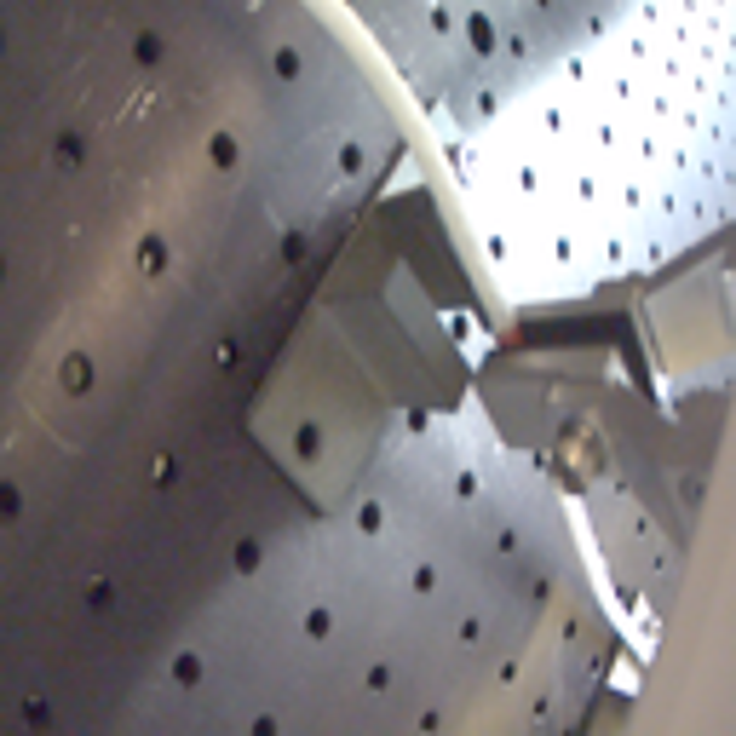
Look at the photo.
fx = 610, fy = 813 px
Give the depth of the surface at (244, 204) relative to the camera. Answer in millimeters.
126 mm.
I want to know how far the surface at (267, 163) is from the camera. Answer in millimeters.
129 mm.
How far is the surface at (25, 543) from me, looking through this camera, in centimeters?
10.1 cm.
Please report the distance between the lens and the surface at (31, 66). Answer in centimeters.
9.8 cm.
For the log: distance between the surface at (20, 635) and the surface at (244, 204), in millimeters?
82 mm.
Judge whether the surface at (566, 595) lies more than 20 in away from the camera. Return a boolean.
False
